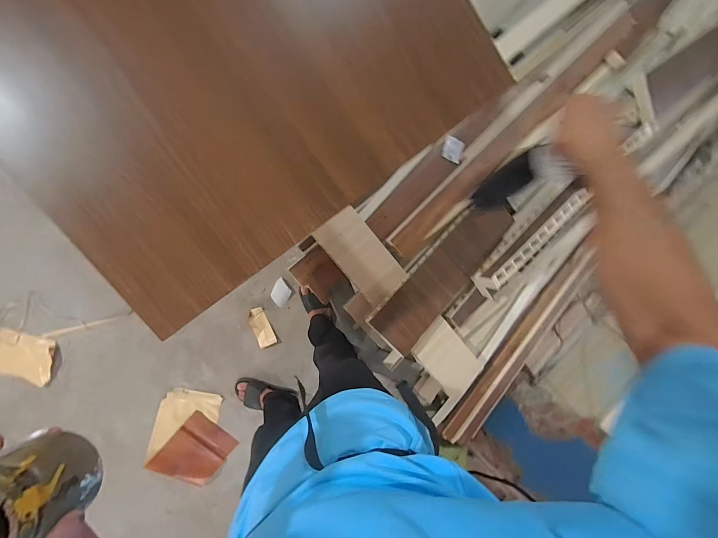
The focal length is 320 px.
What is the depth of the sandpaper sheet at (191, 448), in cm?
125.2
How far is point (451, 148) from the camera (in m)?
1.07
